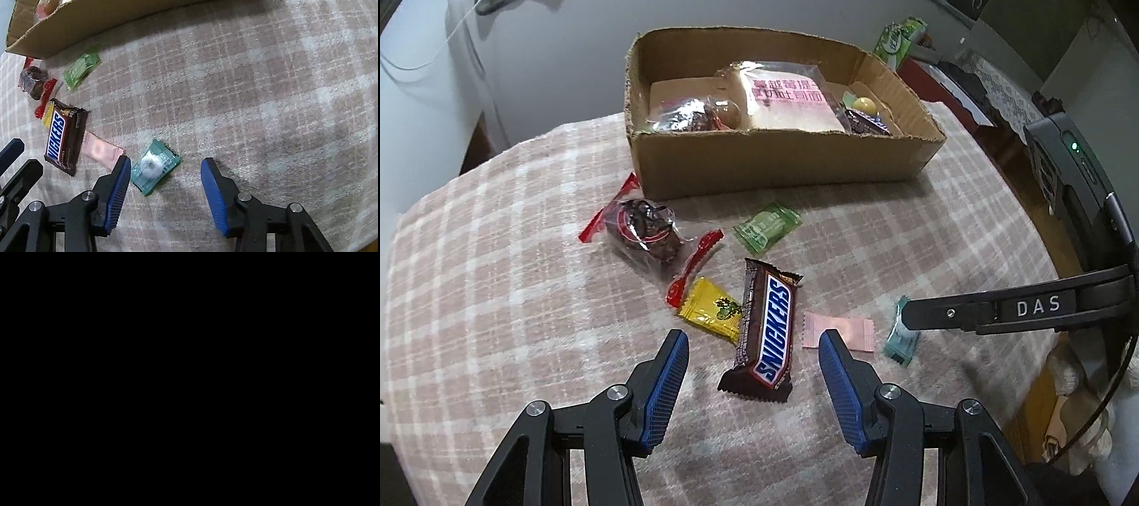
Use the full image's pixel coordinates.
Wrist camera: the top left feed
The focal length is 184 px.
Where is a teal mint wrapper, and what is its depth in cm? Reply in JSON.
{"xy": [157, 166], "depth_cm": 13.4}
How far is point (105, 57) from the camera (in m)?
0.16
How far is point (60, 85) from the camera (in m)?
0.19
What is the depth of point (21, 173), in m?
0.11
